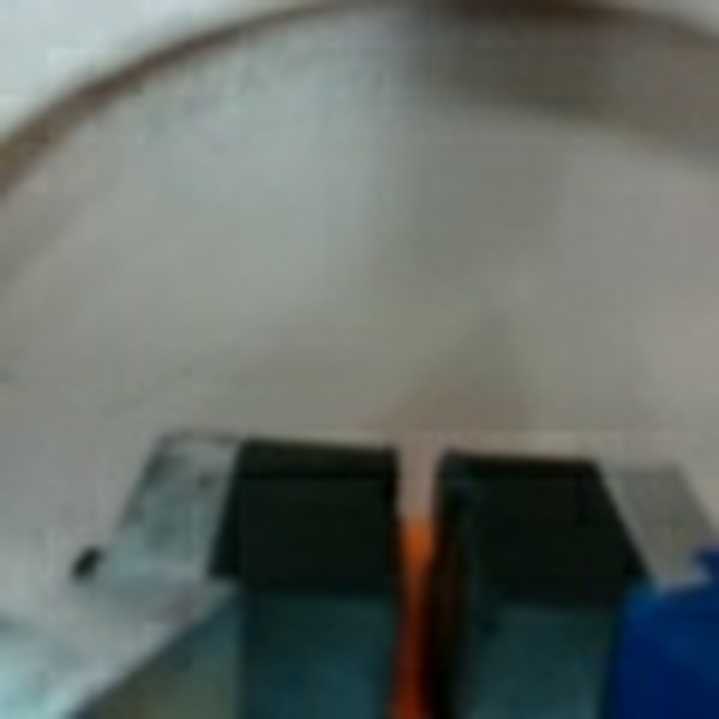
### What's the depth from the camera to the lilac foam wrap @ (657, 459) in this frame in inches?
I can't spot any lilac foam wrap.

